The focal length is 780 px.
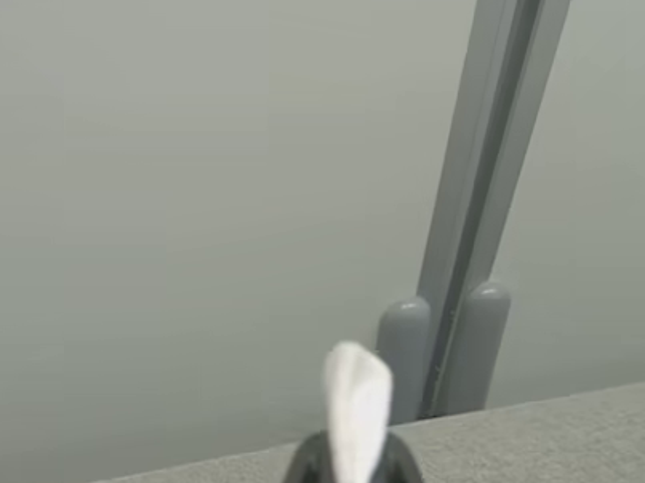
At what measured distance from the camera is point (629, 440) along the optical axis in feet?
0.950

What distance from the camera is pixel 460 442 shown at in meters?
0.280

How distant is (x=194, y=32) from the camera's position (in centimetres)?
36.5

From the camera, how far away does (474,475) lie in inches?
10.26

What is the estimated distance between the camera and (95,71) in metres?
0.360

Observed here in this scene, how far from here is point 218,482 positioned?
0.249 metres
